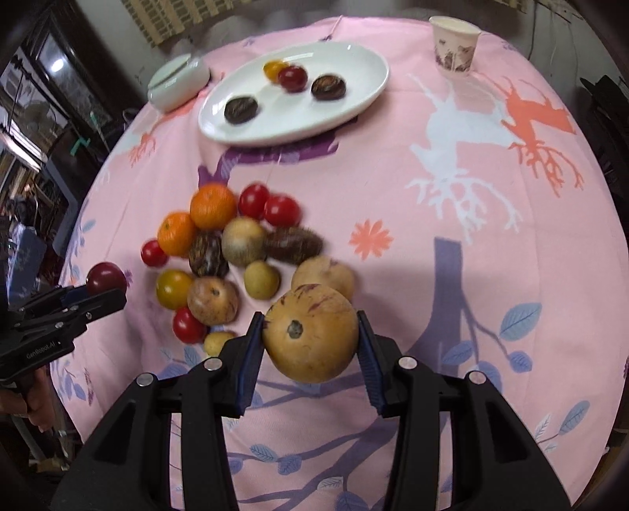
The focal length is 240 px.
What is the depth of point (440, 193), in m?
0.181
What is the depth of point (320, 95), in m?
0.238
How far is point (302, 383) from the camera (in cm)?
15.9
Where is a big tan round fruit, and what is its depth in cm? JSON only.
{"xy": [311, 327], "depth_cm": 9.6}
